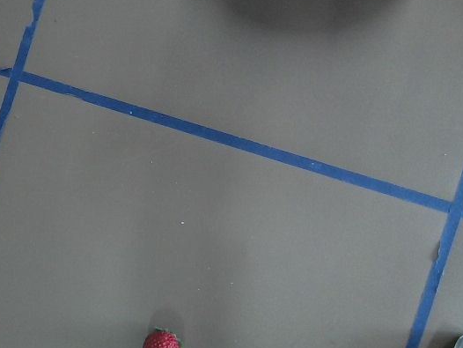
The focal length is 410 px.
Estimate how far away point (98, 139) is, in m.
0.362
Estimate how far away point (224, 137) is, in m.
0.352
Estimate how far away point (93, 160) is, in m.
0.362
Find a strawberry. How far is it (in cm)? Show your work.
Location: (161, 340)
Edge pixels: (145, 340), (179, 340)
Apparent size = 179 - 145 = 34 px
True size ≈ 2.8 cm
Distance = focal length * true size / apparent size = 410 * 2.8 / 34 = 33.8 cm
